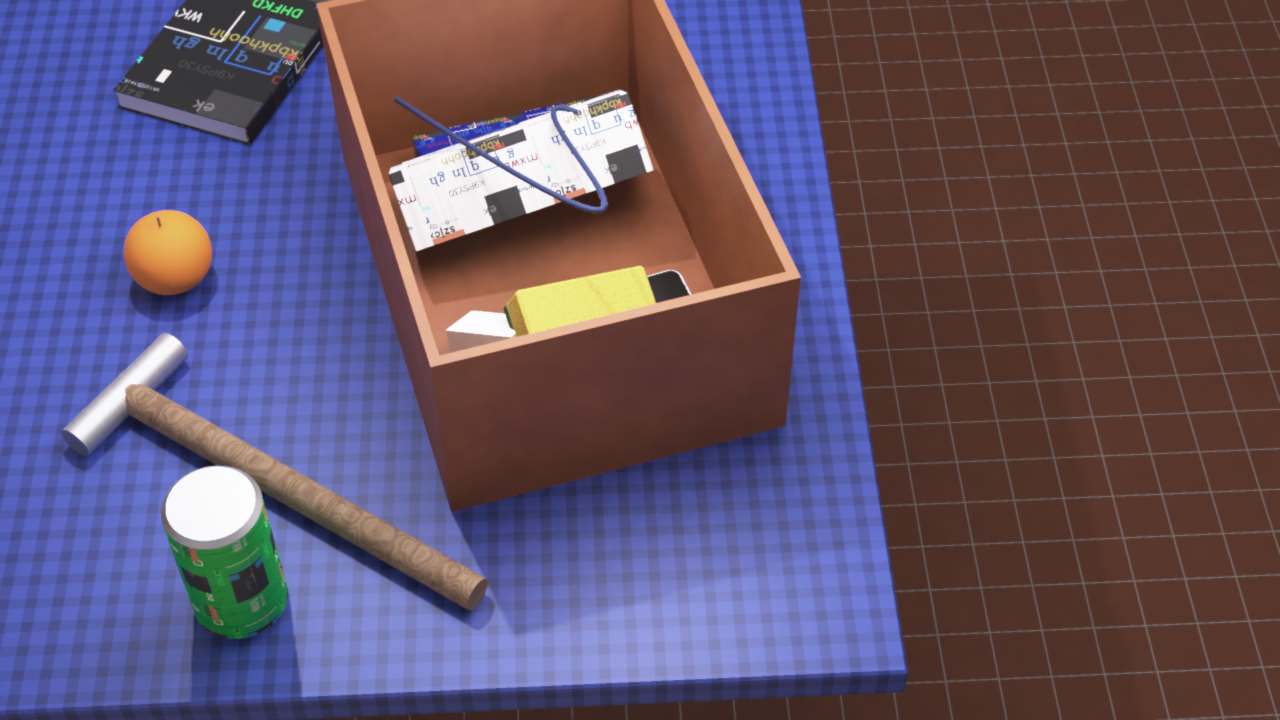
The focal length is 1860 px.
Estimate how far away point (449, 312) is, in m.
1.472
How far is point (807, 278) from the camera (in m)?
1.498
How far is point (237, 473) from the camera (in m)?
1.229
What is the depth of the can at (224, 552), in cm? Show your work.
Actual size ≈ 6.4 cm
Edges: (178, 568), (273, 536)
Apparent size = √((273 - 178)² + (568 - 536)²) = 100 px
Depth = focal length × actual size / apparent size = 1860 × 6.4 / 100 = 119.0 cm
